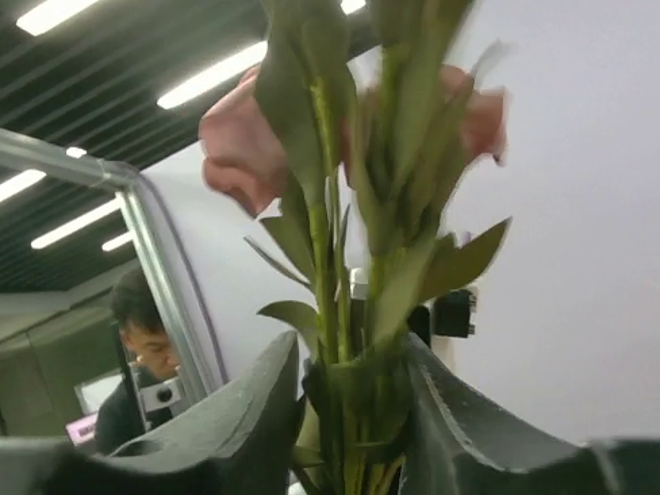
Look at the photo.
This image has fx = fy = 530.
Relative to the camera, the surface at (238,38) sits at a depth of 2.42 meters.
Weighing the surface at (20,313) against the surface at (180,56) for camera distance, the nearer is the surface at (180,56).
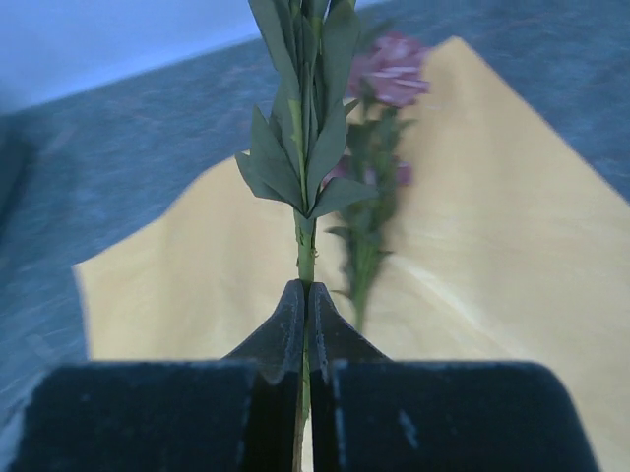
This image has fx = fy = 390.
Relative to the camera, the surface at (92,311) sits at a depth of 0.44 meters.
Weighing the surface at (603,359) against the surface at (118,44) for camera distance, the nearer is the surface at (603,359).
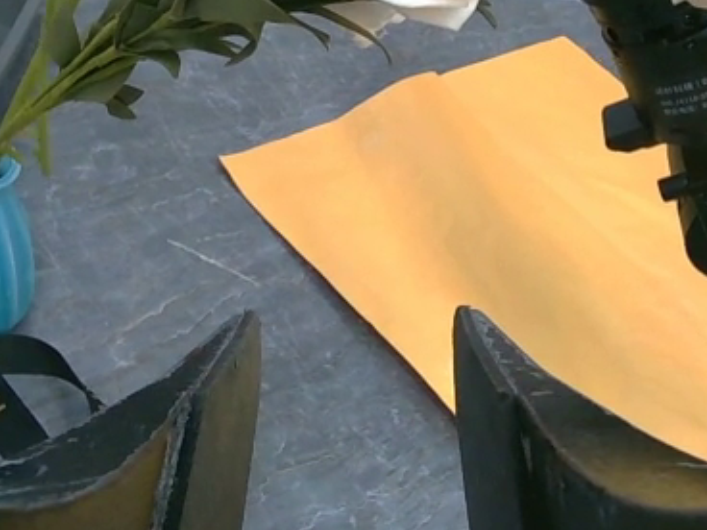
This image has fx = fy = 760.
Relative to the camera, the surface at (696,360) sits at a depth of 0.62 meters.
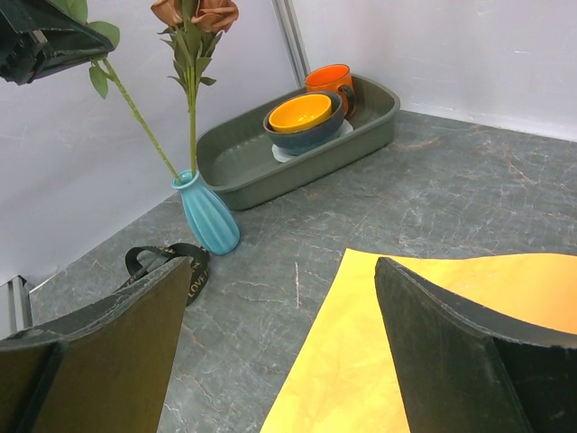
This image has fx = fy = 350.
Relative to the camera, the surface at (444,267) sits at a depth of 0.37 meters.
